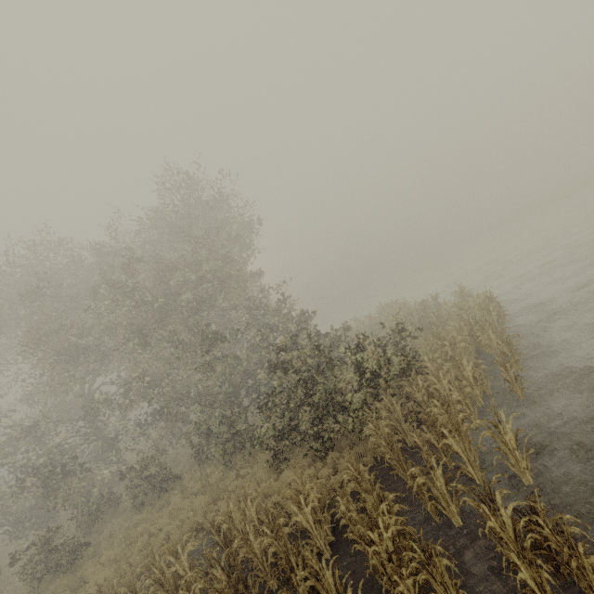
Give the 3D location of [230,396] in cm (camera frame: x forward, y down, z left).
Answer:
(1730, 581, 386)

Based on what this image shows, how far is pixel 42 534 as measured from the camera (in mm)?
13039

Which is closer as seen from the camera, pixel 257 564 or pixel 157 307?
pixel 257 564

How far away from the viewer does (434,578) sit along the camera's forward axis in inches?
192

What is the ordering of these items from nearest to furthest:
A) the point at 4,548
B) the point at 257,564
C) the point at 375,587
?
the point at 375,587
the point at 257,564
the point at 4,548

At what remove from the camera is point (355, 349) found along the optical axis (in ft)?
35.7

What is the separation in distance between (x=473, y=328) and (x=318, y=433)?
7.98m

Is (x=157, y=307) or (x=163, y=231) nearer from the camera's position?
(x=157, y=307)

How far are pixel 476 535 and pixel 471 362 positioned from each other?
503 cm

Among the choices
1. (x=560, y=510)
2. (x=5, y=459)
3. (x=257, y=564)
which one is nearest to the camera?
(x=560, y=510)

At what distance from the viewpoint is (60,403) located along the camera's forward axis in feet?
65.9

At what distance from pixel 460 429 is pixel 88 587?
557 inches

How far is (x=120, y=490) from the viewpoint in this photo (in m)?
19.6

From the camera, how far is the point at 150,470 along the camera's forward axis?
1523 centimetres

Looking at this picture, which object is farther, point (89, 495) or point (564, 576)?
point (89, 495)

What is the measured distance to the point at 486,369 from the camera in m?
11.6

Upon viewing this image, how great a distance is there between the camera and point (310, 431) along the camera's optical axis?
10695 mm

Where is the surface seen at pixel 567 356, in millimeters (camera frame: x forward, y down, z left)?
(9852, 1986, -8974)

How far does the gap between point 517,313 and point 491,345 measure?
202 inches

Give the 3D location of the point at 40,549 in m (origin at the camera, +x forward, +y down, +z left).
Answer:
(12.31, 10.48, 10.64)

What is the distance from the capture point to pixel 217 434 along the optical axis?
15922mm
